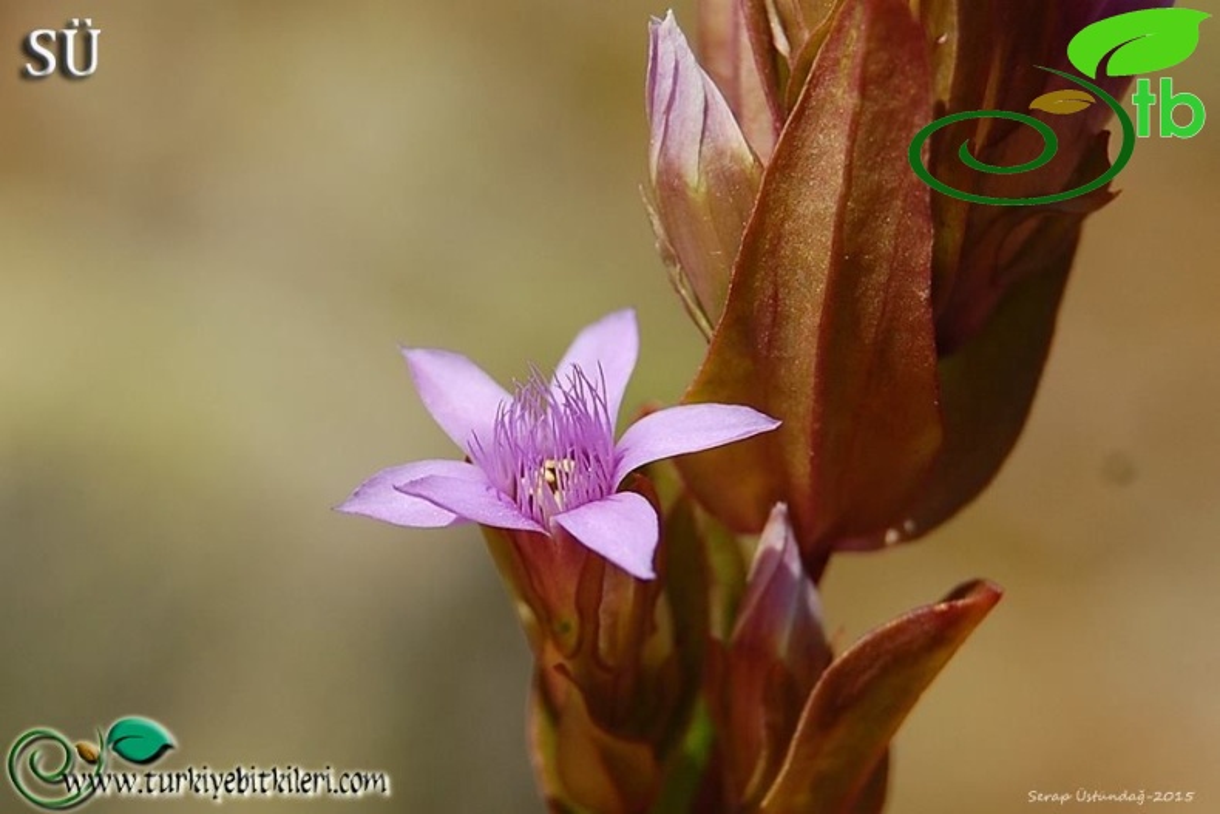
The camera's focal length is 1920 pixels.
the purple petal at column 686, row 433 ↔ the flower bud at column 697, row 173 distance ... 0.012 m
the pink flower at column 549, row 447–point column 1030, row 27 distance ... 0.029 m
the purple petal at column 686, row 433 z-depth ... 0.085 m
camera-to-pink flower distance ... 0.090 m
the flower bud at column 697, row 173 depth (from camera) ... 0.087 m
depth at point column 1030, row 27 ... 0.085 m
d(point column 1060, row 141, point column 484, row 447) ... 0.030 m
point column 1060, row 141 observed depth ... 0.086 m
